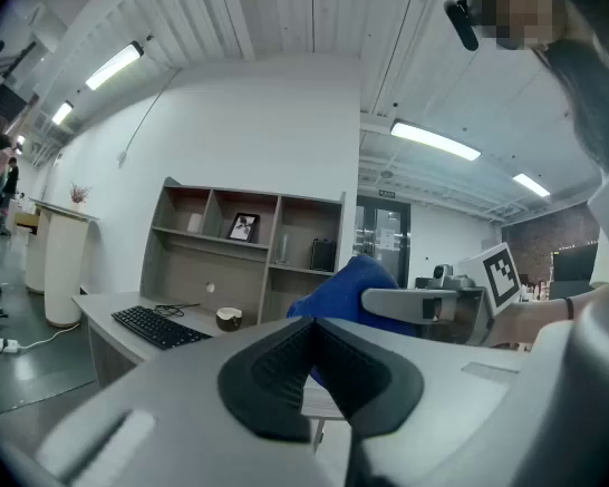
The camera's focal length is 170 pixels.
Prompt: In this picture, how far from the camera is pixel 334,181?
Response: 80.8 cm

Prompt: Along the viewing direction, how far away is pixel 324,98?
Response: 90.4 cm

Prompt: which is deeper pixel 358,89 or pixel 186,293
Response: Pixel 358,89

